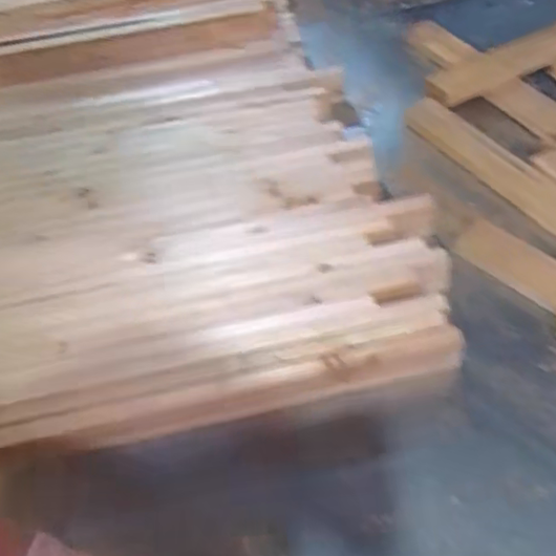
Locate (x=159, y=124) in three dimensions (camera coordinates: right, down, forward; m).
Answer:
(-0.151, -0.198, 0.827)

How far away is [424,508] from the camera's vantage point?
1.840 ft

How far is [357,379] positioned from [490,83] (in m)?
0.485

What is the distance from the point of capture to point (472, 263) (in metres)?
0.693

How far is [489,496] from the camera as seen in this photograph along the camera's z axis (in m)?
0.561

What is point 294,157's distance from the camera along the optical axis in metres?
0.770

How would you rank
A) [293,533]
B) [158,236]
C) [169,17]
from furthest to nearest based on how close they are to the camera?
1. [169,17]
2. [158,236]
3. [293,533]

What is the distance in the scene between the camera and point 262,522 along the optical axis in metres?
0.567

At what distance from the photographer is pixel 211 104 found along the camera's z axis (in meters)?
0.845

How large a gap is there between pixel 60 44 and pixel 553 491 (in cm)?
81.2

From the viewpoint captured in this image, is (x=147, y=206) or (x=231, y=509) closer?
(x=231, y=509)

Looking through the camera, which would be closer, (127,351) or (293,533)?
(293,533)

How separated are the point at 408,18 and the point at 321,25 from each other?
15.6 centimetres

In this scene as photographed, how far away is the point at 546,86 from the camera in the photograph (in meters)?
0.865

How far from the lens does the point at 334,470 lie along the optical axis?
58.5 cm

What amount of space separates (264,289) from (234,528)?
0.716 ft

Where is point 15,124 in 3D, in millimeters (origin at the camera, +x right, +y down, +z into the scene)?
(-345, -204, 860)

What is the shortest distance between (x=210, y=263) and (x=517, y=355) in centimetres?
32.2

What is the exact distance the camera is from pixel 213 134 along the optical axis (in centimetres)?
80.8

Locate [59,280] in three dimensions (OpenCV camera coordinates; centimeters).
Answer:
(-22.8, 0.1, 69.2)

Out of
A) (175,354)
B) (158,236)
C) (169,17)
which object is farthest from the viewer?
(169,17)

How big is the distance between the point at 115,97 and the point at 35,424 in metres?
0.463

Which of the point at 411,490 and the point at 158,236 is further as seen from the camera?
the point at 158,236
